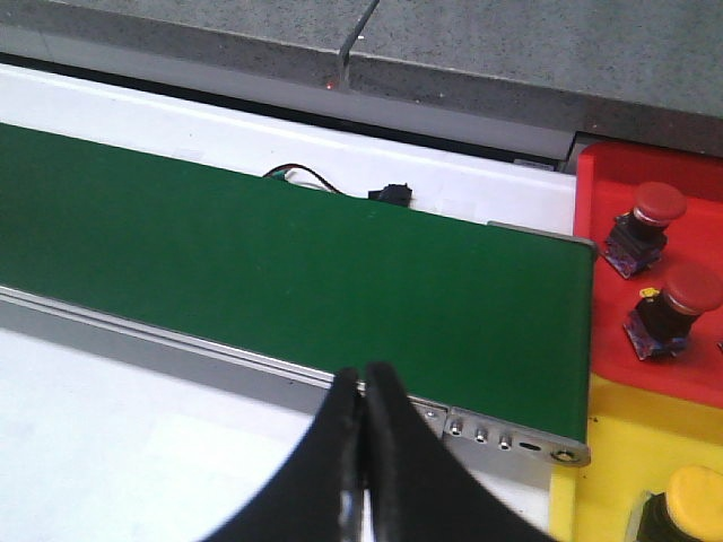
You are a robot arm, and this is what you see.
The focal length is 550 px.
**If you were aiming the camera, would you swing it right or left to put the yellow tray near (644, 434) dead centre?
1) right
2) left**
1

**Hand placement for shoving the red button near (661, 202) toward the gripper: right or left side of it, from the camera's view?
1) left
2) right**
2

